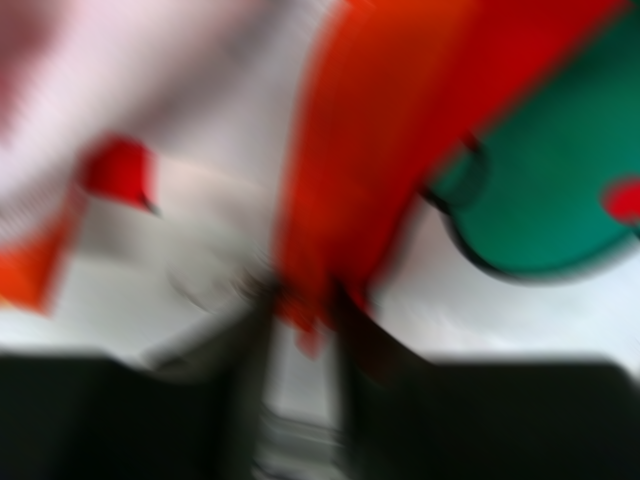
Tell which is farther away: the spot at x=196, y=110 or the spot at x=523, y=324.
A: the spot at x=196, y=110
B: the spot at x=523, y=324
B
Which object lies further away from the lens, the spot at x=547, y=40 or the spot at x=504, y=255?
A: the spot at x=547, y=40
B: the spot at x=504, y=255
B
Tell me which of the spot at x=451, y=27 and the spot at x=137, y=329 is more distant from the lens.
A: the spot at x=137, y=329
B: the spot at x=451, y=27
A
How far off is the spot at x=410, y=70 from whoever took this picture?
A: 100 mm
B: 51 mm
A
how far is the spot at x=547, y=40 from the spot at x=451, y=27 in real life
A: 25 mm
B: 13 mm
A
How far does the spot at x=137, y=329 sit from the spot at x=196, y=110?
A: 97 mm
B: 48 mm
A
